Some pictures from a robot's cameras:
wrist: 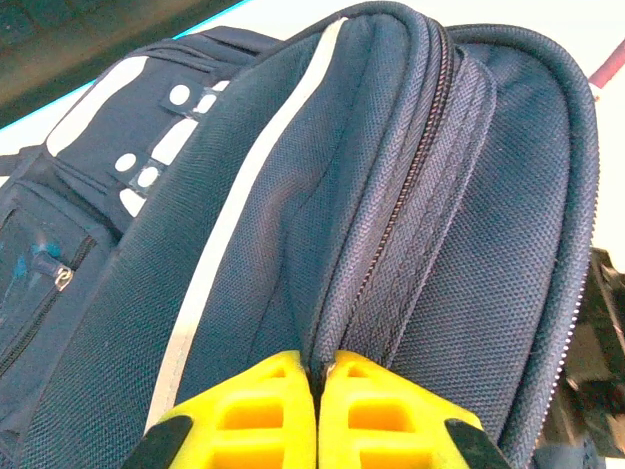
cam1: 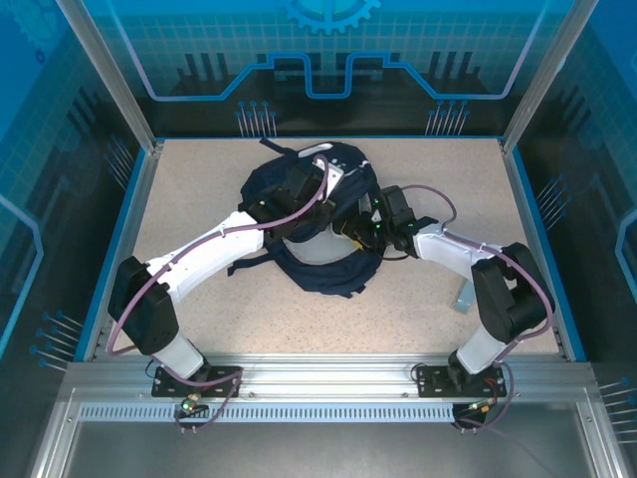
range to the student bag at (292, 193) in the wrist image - 4.7 in
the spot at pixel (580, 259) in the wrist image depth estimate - 3.2 in
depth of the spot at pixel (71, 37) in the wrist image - 15.8 in
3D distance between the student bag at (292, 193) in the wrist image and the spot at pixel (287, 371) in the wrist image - 2.2 in
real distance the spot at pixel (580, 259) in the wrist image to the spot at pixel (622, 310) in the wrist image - 2.8 in
